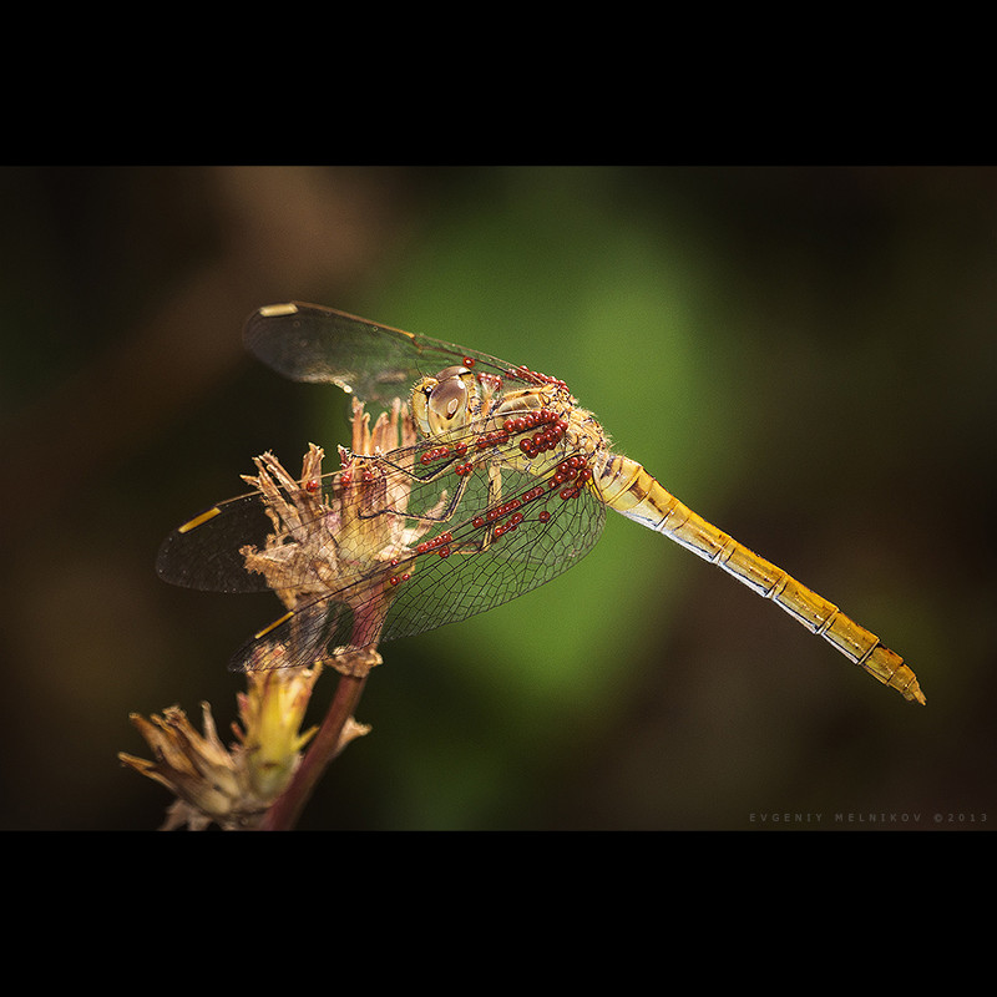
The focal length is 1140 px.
**Report the point-to-point distance between the dried flower head at (238, 763) and the dragonfly at (444, 502). (in centimeters) Just the number.**
2

